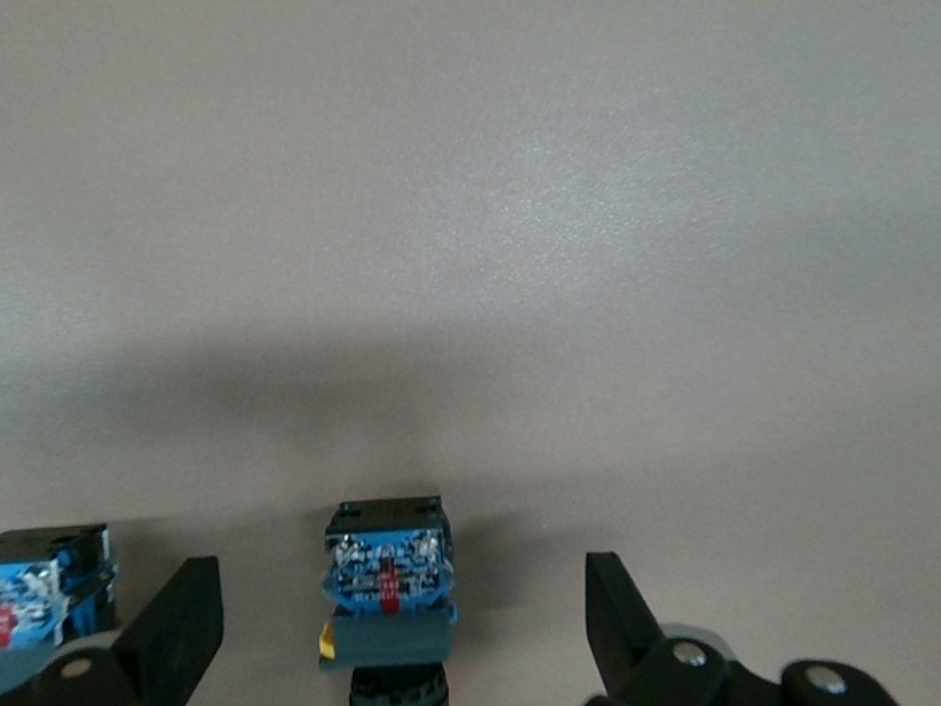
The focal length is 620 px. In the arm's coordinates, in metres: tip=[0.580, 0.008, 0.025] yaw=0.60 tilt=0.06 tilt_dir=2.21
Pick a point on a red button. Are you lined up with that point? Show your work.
Red button: at (390, 581)
Spot straight below the gripper: (405, 554)
Gap right in the image ≈ -0.004 m
Gap up in the image ≈ -0.008 m
Image right, in the arm's axes = (cos(yaw), sin(yaw)) = (cos(0.60), sin(0.60)) = (0.825, 0.565)
Image up, in the arm's axes = (-sin(yaw), cos(yaw)) = (-0.565, 0.825)
Move = gap right × image right + gap up × image up = -0.004 × (0.825, 0.565) + (-0.008) × (-0.565, 0.825) = (0.001, -0.009) m
Goal = tip + move = (0.580, 0.008) + (0.001, -0.009) = (0.581, -0.001) m
Length of the move = √(0.001² + (-0.009)²) = 0.009 m
Lined up (within 0.02 m)? 0.009 < 0.02, so yes
